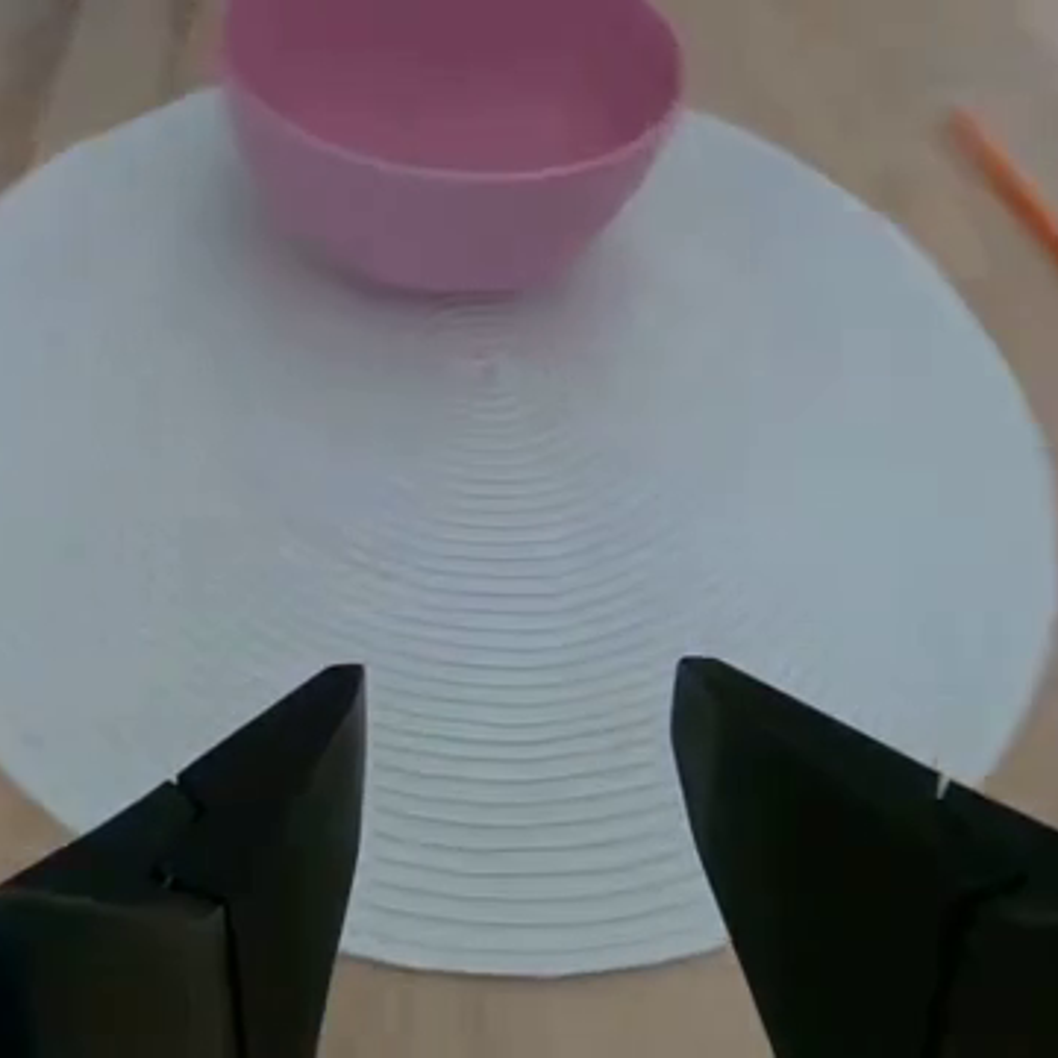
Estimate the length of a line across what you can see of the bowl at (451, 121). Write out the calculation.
True span ≈ 12.2 cm
Edge pixels: (239, 146), (659, 146)
Apparent span = 659 - 239 = 420 px
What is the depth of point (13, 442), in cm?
28.2
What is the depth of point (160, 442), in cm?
28.6
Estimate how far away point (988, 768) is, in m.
0.246
